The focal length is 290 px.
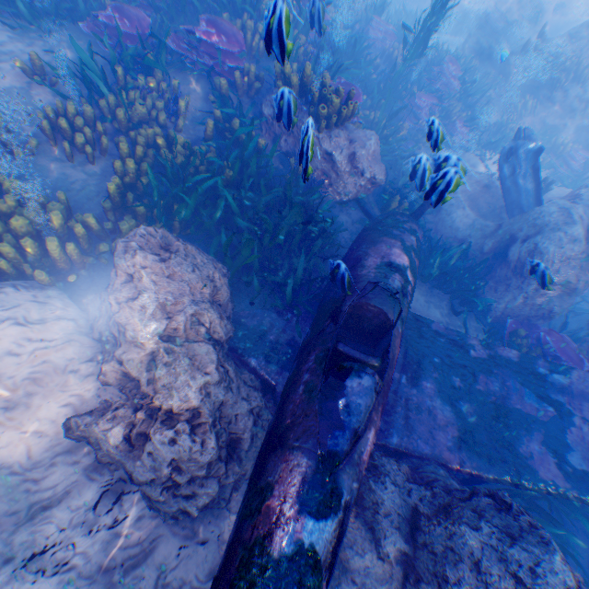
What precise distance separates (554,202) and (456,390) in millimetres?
5938

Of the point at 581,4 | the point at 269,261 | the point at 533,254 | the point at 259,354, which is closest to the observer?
the point at 259,354

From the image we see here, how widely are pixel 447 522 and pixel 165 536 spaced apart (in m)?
2.81

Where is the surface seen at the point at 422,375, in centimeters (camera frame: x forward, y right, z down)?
(496, 216, 137)

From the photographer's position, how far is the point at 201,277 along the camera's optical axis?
12.0 feet

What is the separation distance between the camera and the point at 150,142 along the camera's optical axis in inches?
217

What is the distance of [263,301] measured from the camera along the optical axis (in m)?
5.14

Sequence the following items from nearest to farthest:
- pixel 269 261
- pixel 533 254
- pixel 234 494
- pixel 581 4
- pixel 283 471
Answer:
pixel 283 471
pixel 234 494
pixel 269 261
pixel 533 254
pixel 581 4

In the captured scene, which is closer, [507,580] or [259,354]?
[507,580]

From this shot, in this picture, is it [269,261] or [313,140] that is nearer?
[313,140]

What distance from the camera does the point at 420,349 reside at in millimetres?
5332

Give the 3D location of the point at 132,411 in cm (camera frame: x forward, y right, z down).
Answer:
(301, -165, 120)

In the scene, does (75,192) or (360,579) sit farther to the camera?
(75,192)

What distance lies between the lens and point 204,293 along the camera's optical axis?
12.0ft

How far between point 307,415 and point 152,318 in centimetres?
185

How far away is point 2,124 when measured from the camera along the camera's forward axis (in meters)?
4.30

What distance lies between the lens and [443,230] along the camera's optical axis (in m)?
8.65

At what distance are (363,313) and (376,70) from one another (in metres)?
11.9

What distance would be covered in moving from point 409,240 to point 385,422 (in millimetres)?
3290

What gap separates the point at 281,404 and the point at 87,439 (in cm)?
200

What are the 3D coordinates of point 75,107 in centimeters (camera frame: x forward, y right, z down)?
(491, -366, -312)

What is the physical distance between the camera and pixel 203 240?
17.3ft

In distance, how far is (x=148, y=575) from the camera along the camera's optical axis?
109 inches
